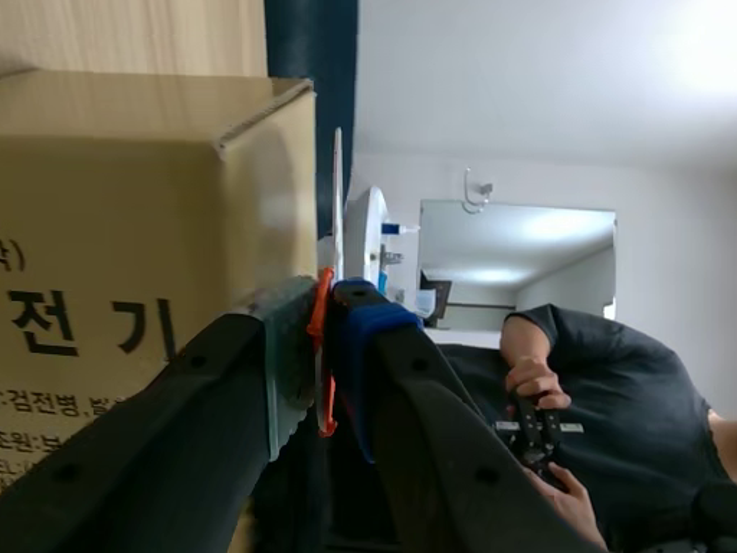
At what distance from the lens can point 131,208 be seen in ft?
0.435

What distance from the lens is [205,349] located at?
9.3 centimetres

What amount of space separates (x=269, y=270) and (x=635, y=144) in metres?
2.789

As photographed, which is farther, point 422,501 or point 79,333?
point 79,333

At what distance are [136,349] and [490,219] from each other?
2.978 meters

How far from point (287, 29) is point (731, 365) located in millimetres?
2893

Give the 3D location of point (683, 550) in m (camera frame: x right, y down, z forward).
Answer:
(0.508, 0.443, 0.883)

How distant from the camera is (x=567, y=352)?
1.088 meters

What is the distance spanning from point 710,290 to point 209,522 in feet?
10.356

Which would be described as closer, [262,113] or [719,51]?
[262,113]

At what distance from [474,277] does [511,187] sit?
758 mm

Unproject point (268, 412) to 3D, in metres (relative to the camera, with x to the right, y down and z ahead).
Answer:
(-0.019, 0.026, 0.106)

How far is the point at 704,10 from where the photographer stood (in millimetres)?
1668

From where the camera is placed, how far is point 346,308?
0.111 metres

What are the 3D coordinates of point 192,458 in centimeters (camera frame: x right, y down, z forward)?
(-2.4, 2.5, 7.7)

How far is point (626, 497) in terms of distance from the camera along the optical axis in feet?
3.173

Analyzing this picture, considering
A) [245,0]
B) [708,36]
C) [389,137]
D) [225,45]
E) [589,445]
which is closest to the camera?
[225,45]

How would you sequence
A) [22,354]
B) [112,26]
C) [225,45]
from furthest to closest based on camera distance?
[225,45] > [112,26] > [22,354]

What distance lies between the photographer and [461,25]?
186.0cm

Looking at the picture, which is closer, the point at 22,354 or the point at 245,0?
the point at 22,354

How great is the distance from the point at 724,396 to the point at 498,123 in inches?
67.41

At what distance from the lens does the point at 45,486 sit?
0.199 ft

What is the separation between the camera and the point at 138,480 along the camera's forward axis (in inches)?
2.58
